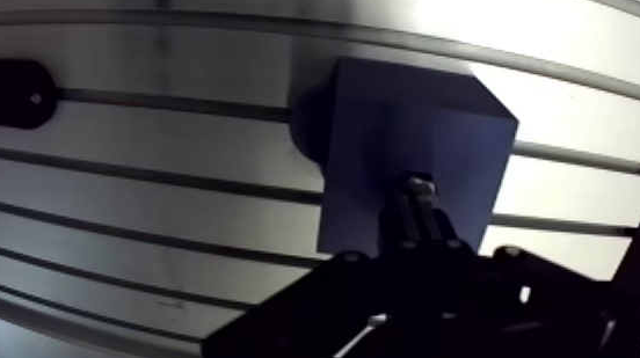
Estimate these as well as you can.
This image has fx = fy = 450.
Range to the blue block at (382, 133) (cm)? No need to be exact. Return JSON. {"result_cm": 17}
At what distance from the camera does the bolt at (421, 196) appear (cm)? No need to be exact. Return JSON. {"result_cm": 17}
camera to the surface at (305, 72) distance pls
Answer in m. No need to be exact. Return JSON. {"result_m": 0.23}
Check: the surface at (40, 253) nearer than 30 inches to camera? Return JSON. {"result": true}
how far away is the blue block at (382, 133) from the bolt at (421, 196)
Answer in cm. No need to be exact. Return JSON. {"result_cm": 3}
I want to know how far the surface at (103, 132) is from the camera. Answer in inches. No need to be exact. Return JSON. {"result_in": 10}
